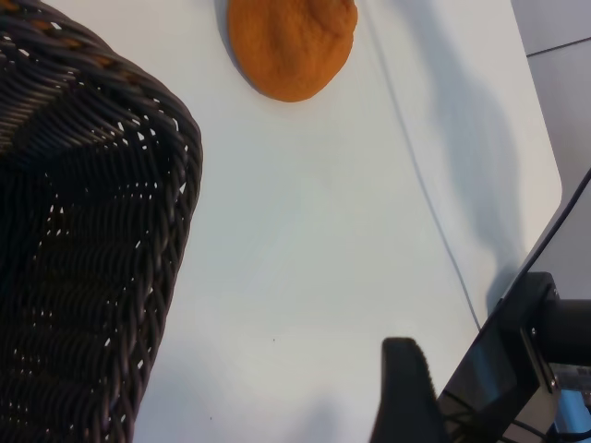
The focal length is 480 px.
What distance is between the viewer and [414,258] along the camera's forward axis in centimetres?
48.8

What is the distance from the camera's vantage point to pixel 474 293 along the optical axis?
0.571 metres

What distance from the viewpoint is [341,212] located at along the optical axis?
0.408 metres

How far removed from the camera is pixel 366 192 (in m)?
0.432

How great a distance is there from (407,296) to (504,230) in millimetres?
239

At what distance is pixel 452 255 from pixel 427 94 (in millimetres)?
180

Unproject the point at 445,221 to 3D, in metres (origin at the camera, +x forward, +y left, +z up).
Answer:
(0.531, -0.159, -0.013)

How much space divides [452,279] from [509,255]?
0.158 metres

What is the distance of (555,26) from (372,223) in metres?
0.591

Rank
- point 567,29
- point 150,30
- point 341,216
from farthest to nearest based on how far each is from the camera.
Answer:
point 567,29 > point 341,216 > point 150,30

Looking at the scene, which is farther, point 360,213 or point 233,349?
point 360,213

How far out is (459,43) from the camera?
0.562 metres

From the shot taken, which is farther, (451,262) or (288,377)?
(451,262)

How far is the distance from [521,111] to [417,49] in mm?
281

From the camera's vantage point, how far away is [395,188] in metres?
0.465

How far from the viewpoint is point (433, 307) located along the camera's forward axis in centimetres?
51.0

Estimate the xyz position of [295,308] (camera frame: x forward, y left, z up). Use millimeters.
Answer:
(367, 5, -75)

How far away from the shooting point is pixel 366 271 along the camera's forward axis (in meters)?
0.433

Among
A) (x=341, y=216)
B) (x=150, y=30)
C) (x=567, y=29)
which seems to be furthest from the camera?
(x=567, y=29)

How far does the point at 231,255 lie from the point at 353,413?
19.2 centimetres

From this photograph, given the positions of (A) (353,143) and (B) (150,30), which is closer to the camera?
(B) (150,30)

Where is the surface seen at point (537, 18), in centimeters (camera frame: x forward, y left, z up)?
(79.9, -39.2, 31.8)

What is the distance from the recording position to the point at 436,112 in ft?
1.705
